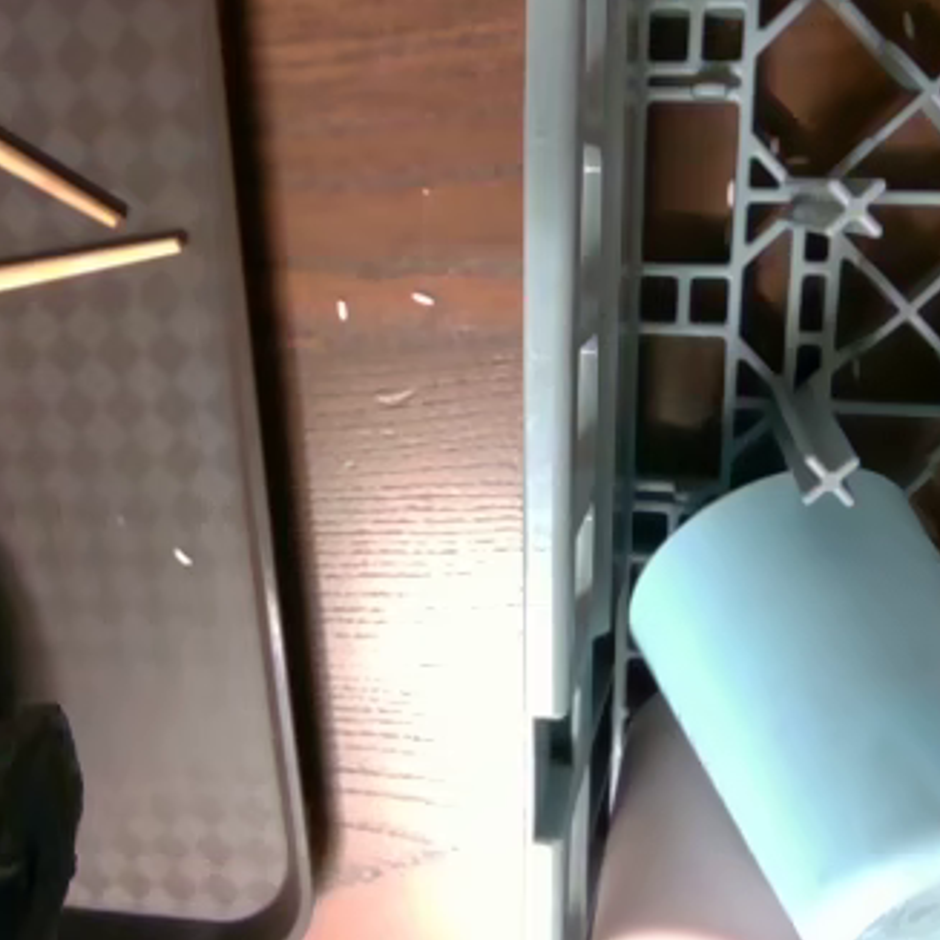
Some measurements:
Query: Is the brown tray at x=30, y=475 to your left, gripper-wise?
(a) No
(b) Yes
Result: b
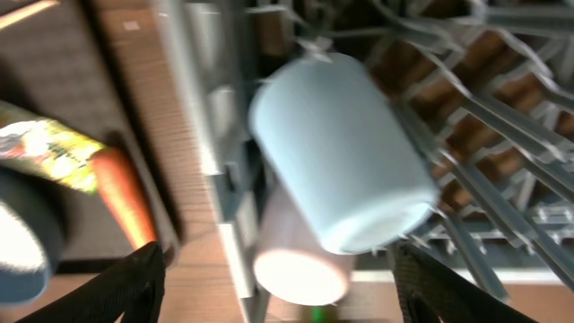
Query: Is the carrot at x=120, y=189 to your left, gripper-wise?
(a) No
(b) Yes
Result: b
